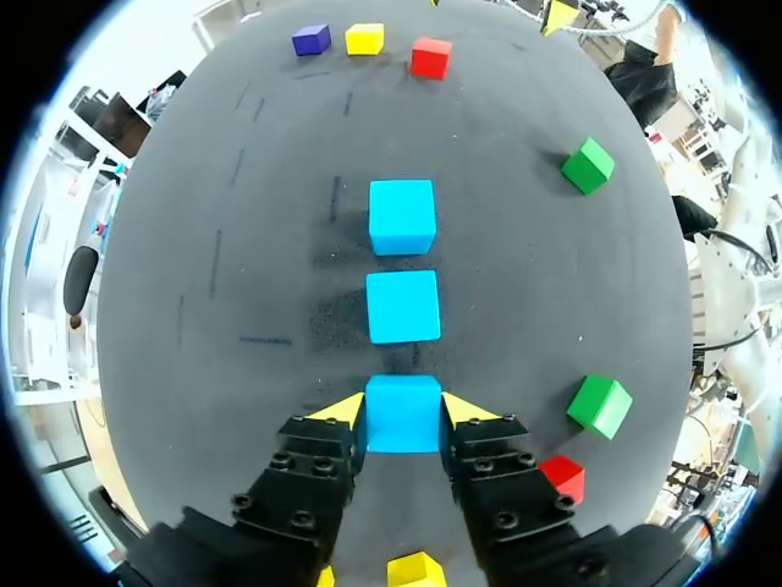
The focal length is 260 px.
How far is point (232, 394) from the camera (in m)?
0.126
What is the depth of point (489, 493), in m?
0.048
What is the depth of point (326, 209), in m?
0.143
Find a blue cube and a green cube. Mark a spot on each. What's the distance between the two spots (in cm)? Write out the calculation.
Blue cube: at (403, 225), depth ≈ 11.2 cm
Green cube: at (601, 402), depth ≈ 10.8 cm
Offset across the image ≈ 14.9 cm
Depth offset = 11.2 − 10.8 = 0.4 cm
Straight-line distance = √(offset across the image² + depth offset²) = √(14.9² + 0.4²) = 14.9 cm
